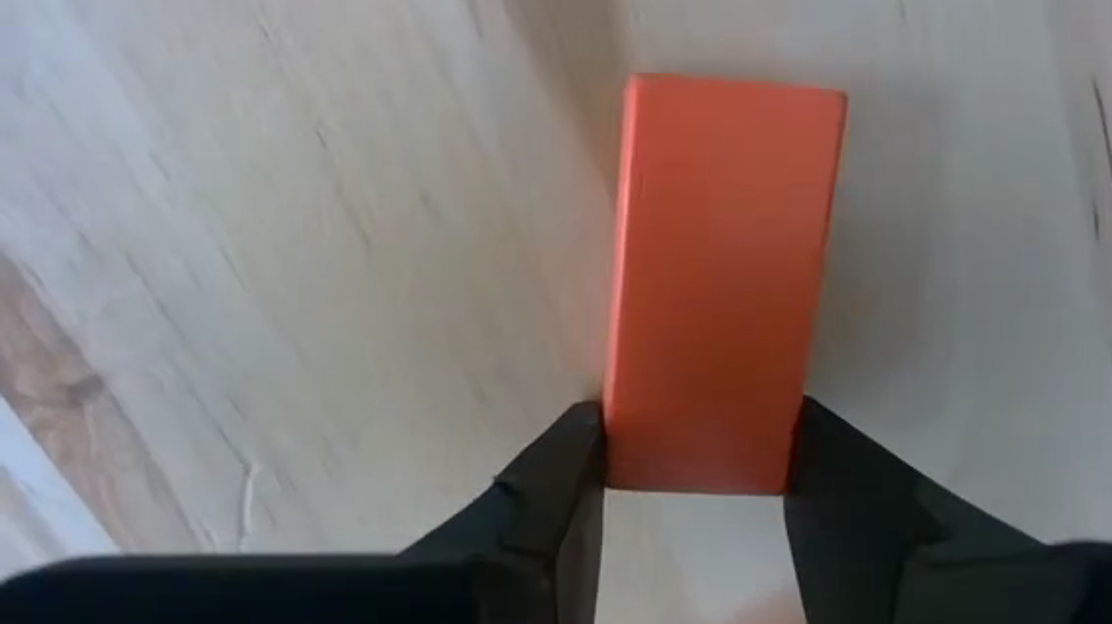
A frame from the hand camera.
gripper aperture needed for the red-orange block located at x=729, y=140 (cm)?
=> The physical width of the red-orange block located at x=729, y=140 comes out to 2.8 centimetres.
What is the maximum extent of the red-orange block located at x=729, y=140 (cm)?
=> The physical length of the red-orange block located at x=729, y=140 comes to roughly 5.7 centimetres.
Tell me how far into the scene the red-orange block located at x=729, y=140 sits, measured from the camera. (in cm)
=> The distance between the lens and the red-orange block located at x=729, y=140 is 8.4 centimetres.
